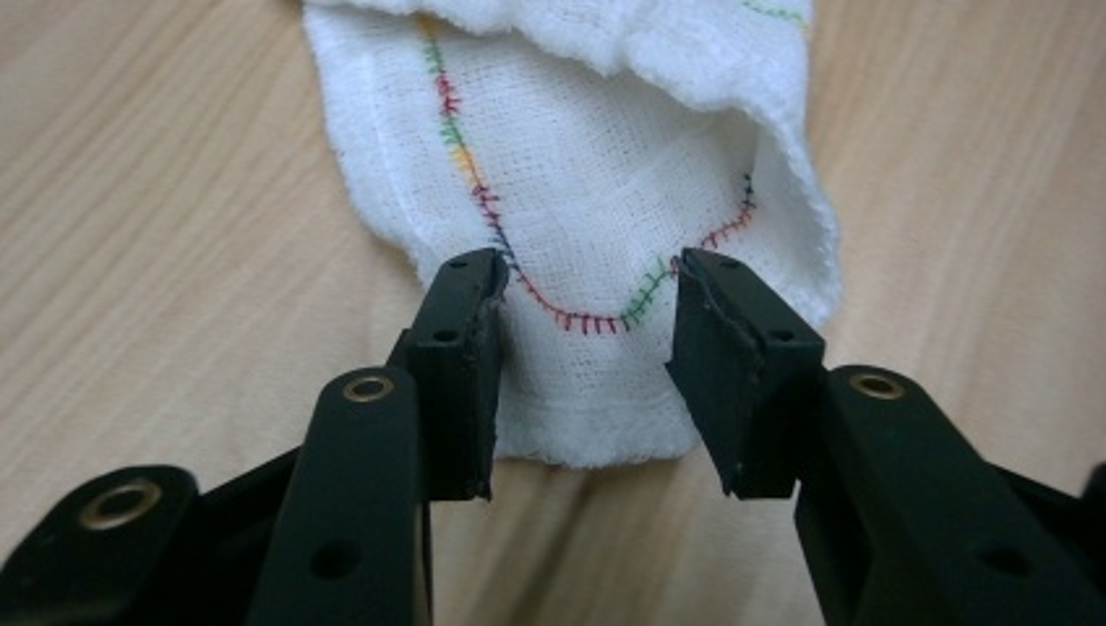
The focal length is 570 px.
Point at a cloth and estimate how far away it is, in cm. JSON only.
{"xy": [567, 131], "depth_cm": 11.4}
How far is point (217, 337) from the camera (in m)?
0.111
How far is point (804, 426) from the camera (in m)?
0.072
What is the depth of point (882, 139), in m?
0.132
